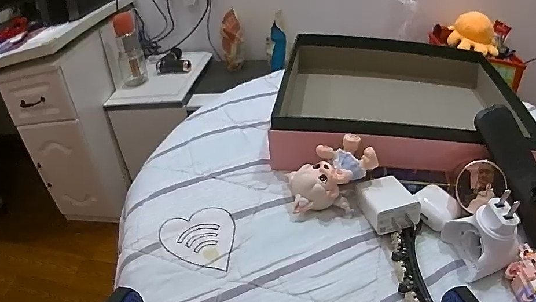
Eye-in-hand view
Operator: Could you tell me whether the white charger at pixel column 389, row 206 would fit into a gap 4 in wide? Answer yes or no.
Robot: Yes
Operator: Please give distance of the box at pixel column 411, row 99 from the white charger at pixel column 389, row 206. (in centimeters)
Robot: Somewhere around 23.7 cm.
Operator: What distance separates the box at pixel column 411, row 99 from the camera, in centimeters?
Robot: About 45.1 cm.
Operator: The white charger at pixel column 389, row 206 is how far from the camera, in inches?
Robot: 10.8 in or so.
